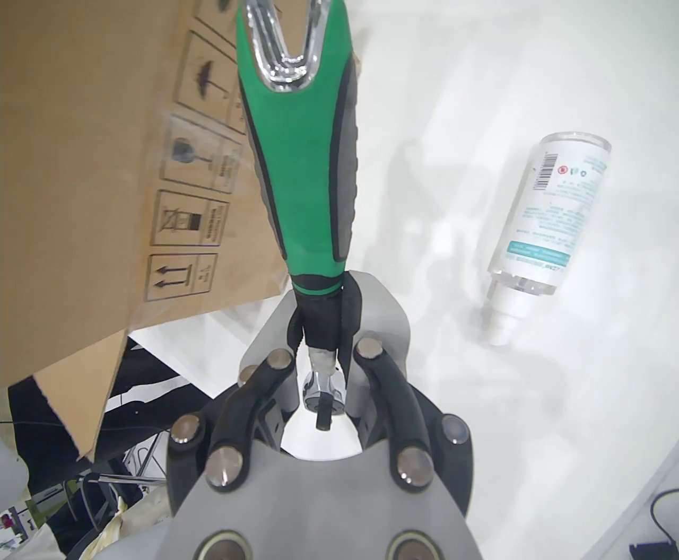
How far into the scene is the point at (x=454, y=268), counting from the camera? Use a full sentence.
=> Looking through the camera, the point at (x=454, y=268) is about 21.7 cm away.
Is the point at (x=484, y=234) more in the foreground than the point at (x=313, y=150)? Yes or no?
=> no
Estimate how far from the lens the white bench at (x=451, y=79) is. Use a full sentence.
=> The distance between the camera and the white bench at (x=451, y=79) comes out to 19.6 cm.
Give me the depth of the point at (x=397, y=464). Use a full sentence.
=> The point at (x=397, y=464) lies at roughly 6.1 cm from the camera.
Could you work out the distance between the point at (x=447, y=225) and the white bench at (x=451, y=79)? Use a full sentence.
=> The point at (x=447, y=225) and the white bench at (x=451, y=79) are 11.8 cm apart.
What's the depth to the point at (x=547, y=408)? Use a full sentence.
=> The range from the camera to the point at (x=547, y=408) is 19.6 cm.
